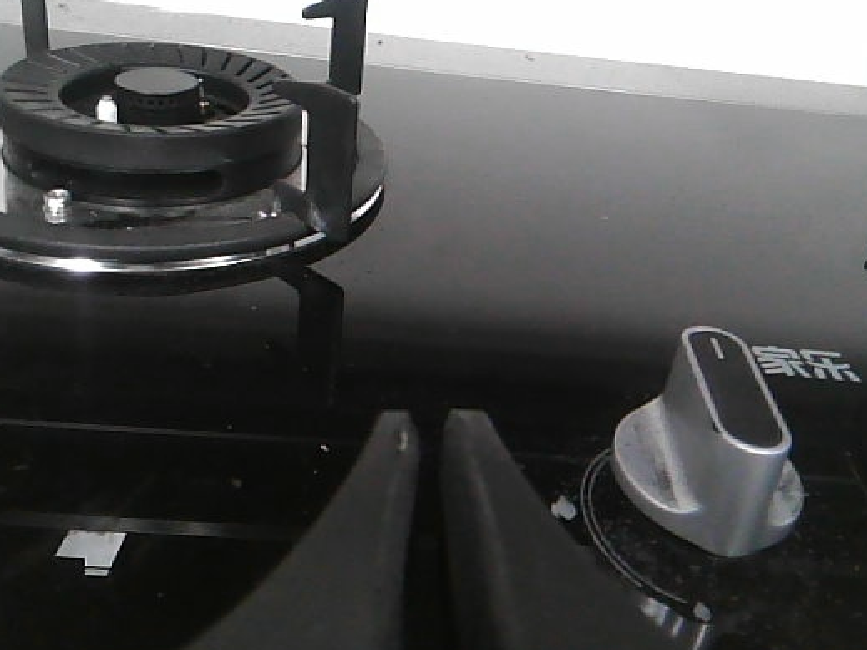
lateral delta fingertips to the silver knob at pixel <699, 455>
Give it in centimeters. 5.7 right
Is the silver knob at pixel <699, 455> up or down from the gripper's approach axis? down
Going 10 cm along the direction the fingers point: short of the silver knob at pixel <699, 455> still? no
